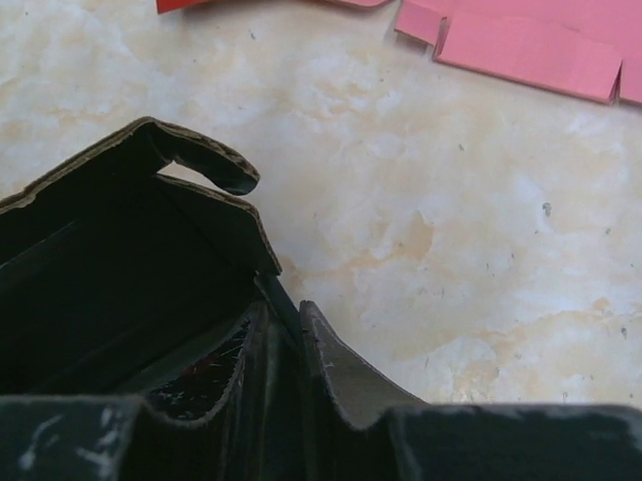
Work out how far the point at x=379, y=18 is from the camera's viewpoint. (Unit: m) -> About 0.224 m from the camera.
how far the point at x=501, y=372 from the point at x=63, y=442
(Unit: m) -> roughly 0.181 m
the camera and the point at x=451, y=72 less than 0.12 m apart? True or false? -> false
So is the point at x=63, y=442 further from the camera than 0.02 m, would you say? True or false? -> true
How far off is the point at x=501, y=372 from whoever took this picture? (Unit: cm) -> Estimated at 18.3 cm.
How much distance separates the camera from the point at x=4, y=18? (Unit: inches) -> I'd say 9.0 in.
